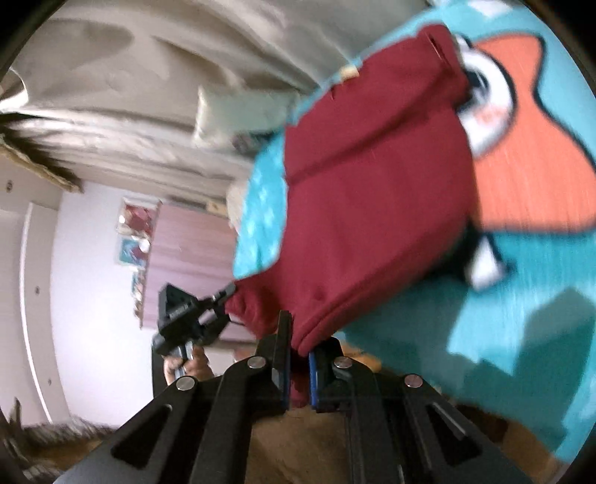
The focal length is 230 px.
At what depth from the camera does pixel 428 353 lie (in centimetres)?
13.5

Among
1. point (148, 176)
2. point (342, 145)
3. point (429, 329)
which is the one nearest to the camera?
point (429, 329)

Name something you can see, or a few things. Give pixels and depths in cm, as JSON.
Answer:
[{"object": "pink cabinet", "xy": [193, 246], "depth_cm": 191.1}, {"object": "pale pillow", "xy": [238, 108], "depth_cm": 46.8}]

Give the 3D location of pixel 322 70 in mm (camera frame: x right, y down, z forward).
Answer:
(62, -427, 400)

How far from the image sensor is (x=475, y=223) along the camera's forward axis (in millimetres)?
116

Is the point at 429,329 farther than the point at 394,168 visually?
No

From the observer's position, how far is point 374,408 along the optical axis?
0.056m

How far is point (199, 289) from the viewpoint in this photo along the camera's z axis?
1910 mm

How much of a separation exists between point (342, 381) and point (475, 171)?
155 mm

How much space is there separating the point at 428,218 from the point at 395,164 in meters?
0.069

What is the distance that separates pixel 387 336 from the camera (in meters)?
0.173

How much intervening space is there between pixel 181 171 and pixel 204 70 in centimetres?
104.7

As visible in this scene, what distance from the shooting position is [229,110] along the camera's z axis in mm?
461

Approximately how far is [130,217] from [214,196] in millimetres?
1191

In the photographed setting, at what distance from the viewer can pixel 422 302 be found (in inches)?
5.99

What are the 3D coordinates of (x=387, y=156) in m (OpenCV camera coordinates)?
(0.089, -0.094, 0.193)

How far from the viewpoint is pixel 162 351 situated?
315 mm

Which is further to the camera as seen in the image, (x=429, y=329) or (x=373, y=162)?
(x=373, y=162)
